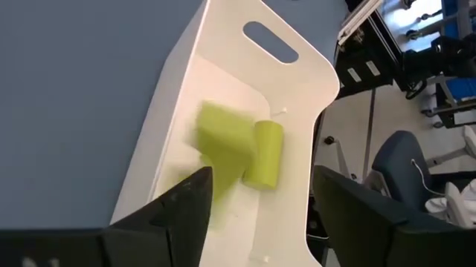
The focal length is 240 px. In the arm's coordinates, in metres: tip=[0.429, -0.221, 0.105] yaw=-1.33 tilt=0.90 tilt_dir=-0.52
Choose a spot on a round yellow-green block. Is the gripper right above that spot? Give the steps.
Round yellow-green block: at (264, 151)
Spot straight below the gripper: (170, 186)
Offset right in the picture ~ 0.073 m
Offset up in the picture ~ 0.030 m
Picture right, in the arm's axes = (cos(yaw), sin(yaw)) = (cos(-1.33), sin(-1.33)) = (0.238, -0.971)
Picture up, in the arm's axes = (-sin(yaw), cos(yaw)) = (0.971, 0.238)
Move = offset right * picture right + offset up * picture up = 0.073 * (0.238, -0.971) + 0.030 * (0.971, 0.238) = (0.047, -0.064) m
Goal = tip + move = (0.429, -0.221) + (0.047, -0.064) = (0.476, -0.285) m
Distance to move = sqrt(0.047**2 + (-0.064)**2) = 0.079 m
Lined up (within 0.02 m)? 0.079 >= 0.02, so no
